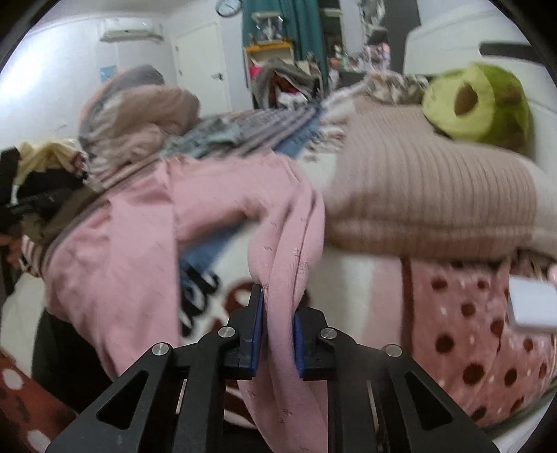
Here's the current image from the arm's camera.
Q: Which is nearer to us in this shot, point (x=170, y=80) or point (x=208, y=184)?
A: point (x=208, y=184)
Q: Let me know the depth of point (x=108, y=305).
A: 6.9 inches
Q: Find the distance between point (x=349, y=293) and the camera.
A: 6.7 inches
